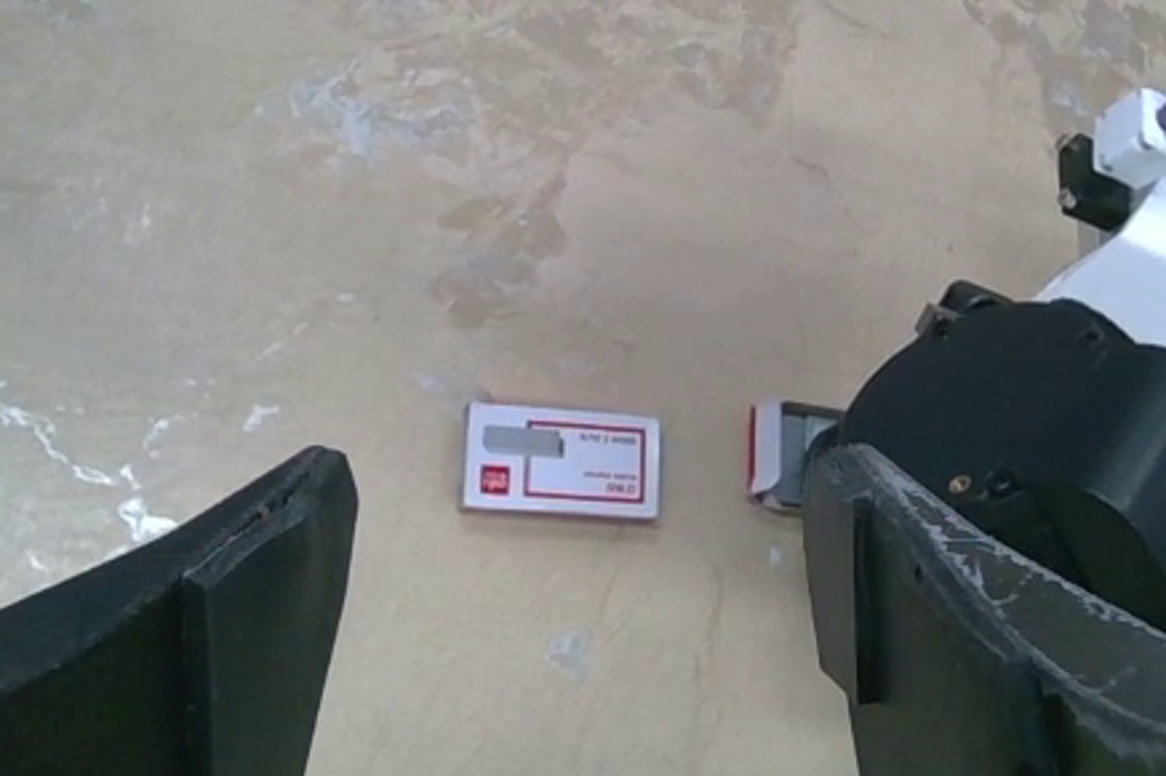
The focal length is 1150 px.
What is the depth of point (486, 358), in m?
0.420
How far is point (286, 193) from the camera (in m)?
0.419
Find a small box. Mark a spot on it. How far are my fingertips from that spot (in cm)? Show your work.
Where the fingertips would meet: at (594, 474), depth ≈ 14.8 cm
Small box: at (556, 462), depth ≈ 39.9 cm
Forward = object depth - fingertip depth = 39.9 - 14.8 = 25.1 cm
Right of the fingertips ≈ -2.7 cm
Down from the fingertips ≈ 3.8 cm
Total distance = √(forward² + right² + down²) = √(25.1² + (-2.7)² + 3.8²) = 25.5 cm
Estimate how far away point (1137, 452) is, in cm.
18.9
